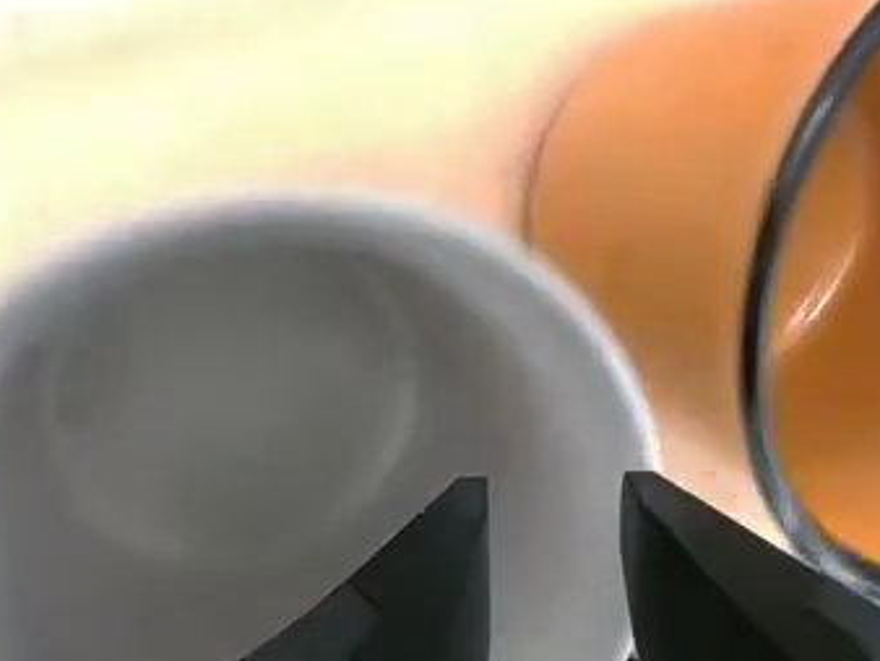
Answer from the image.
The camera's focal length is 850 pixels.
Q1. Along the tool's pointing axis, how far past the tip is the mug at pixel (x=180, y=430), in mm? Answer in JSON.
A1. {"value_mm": 70}

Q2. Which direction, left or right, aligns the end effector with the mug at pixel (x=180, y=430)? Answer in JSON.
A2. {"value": "left"}

